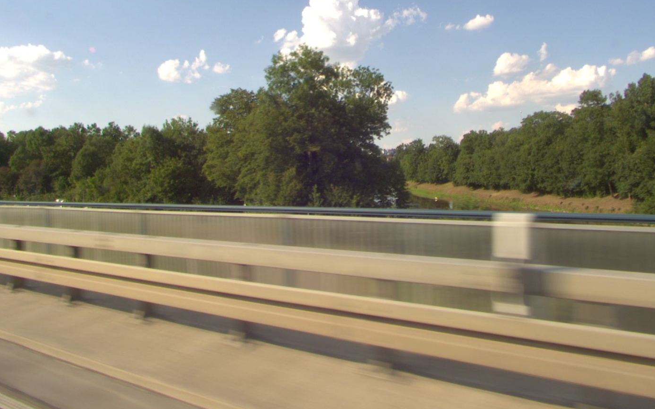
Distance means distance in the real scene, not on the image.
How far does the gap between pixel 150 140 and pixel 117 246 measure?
70.5 meters

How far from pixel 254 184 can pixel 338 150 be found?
10.5 m

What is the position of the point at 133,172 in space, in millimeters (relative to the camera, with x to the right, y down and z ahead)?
(-32478, -5222, 77242)

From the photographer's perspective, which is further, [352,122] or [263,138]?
[352,122]

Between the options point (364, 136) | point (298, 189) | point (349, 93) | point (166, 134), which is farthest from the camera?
point (166, 134)

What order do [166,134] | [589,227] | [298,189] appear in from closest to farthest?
1. [589,227]
2. [298,189]
3. [166,134]

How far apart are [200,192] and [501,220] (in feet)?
238

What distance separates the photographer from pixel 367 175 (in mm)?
54754

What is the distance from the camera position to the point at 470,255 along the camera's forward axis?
12.8 ft

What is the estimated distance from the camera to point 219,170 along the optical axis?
5382 centimetres

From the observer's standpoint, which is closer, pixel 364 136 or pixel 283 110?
pixel 283 110

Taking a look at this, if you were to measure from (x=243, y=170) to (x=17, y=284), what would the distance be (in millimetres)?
44863

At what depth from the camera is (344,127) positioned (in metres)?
55.7

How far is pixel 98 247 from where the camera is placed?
5.05 metres

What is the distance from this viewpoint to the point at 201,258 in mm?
4238

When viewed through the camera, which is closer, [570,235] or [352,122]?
[570,235]

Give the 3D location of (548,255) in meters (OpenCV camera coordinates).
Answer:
(1.71, 0.37, 3.65)

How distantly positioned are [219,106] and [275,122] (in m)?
17.0

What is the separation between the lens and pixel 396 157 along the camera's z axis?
64.9 metres

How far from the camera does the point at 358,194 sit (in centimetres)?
4632

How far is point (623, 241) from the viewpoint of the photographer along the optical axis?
134 inches

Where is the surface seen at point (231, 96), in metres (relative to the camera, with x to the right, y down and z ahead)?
(-12.60, -13.55, 59.88)

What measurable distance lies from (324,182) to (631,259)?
44.4 metres
